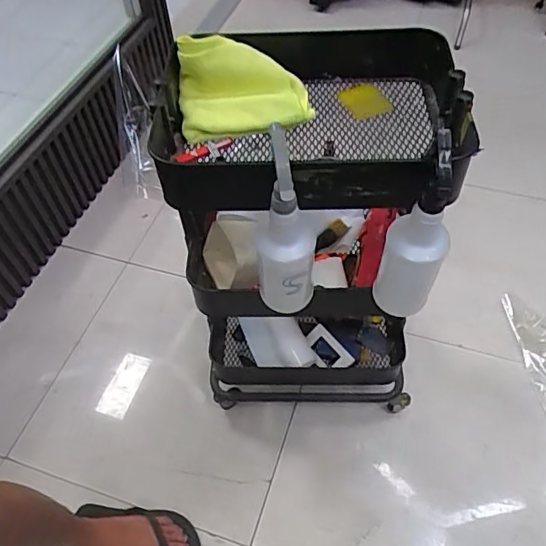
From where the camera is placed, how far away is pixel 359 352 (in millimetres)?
1176

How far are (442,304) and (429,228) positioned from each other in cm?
79.1

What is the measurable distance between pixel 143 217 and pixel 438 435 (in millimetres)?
1058

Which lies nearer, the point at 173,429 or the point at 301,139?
the point at 301,139

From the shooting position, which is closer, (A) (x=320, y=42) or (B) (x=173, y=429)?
(A) (x=320, y=42)

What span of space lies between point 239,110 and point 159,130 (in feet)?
0.43

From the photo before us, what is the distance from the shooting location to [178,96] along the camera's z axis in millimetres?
818

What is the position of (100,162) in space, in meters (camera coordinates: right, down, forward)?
(-0.550, -0.351, 1.666)

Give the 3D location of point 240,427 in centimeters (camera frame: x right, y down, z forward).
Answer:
(-7.7, 36.2, 122.8)

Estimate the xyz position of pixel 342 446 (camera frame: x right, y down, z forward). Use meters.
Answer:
(0.158, 0.395, 1.193)

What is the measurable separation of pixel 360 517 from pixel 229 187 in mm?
808

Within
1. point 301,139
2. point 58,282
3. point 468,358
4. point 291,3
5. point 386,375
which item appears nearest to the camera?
point 301,139

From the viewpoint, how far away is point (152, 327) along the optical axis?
139.9 cm

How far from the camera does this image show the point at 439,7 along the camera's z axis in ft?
7.42

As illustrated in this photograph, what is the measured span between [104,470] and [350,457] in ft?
1.82

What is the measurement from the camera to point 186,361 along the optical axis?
1.32 m

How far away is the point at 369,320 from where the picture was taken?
3.918 ft

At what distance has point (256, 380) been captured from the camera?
113.8 centimetres

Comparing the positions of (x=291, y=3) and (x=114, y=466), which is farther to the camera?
(x=291, y=3)

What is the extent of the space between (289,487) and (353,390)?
0.26 meters

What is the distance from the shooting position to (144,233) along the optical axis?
64.10 inches

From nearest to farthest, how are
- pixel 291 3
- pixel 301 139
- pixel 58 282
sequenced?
pixel 301 139, pixel 58 282, pixel 291 3

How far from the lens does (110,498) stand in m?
1.13
